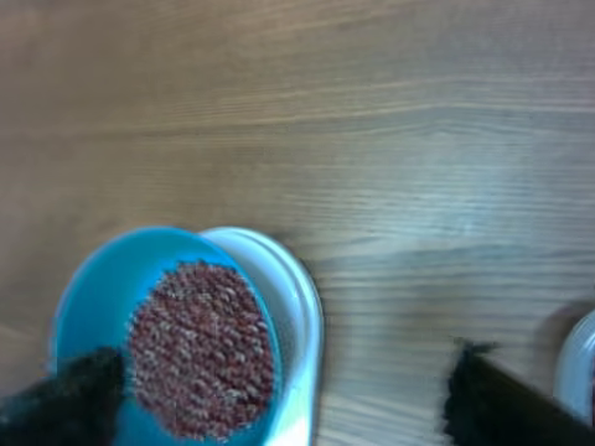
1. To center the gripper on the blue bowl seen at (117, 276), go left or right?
I'd say left.
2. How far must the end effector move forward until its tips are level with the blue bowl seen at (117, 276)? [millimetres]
174 millimetres along the approach axis.
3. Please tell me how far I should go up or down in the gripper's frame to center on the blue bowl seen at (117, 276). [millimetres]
You'd move 86 millimetres down.
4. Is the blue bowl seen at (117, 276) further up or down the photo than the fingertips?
In the photo, the blue bowl seen at (117, 276) appears further up.
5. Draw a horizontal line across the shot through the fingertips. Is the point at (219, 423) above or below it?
In the shot, the point at (219, 423) is below the fingertips.
